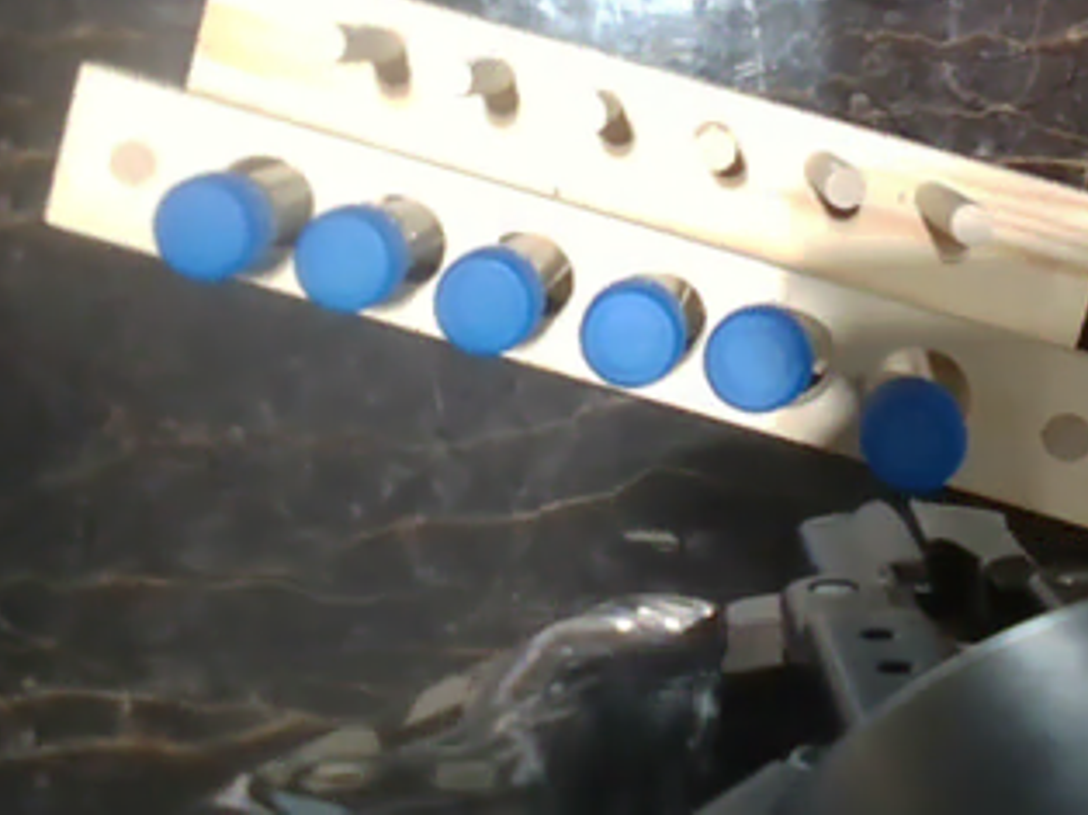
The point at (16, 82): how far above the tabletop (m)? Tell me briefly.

It's 0.000 meters up.

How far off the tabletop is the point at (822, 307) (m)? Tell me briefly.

Its height is 0.084 meters.

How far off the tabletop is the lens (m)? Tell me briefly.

It's 0.408 meters up.

